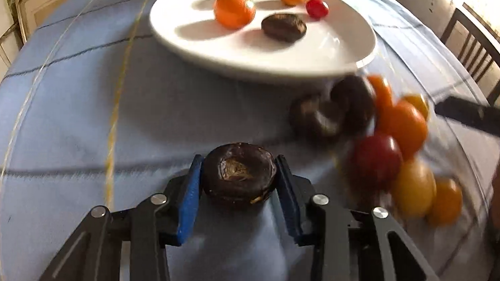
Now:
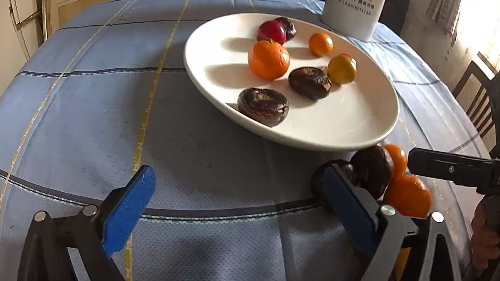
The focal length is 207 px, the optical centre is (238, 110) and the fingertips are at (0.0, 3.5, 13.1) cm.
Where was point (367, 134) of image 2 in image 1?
[345, 65]
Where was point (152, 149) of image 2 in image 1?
[127, 108]
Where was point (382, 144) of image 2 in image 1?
[361, 74]
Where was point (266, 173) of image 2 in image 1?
[239, 113]
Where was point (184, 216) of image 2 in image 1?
[160, 165]
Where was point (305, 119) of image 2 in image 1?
[279, 57]
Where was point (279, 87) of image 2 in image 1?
[251, 35]
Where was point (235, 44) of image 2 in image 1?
[204, 5]
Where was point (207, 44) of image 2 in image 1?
[175, 8]
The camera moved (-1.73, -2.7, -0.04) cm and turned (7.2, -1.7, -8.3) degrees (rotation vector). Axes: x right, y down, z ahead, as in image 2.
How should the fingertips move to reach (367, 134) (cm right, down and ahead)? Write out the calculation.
In image 1: (345, 65)
Lens distortion: too large to triangulate
Depth ~ 16.9 cm
Right of the camera ~ 12.4 cm
Down from the camera ~ 2.4 cm
From the fingertips = (right, down, depth) - fingertips = (12.4, 2.4, 16.9) - (0.0, 3.5, 13.1) = (12.4, -1.1, 3.8) cm
If I closed now, would that point be between the fingertips? no
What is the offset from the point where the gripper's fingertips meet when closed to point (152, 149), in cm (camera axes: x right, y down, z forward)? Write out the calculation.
In image 1: (127, 108)
Lens distortion: too large to triangulate
Depth ~ 15.8 cm
Right of the camera ~ -7.1 cm
Down from the camera ~ 3.2 cm
From the fingertips = (right, down, depth) - fingertips = (-7.1, 3.2, 15.8) - (0.0, 3.5, 13.1) = (-7.1, -0.3, 2.7) cm
If I closed now, would that point be between the fingertips? no
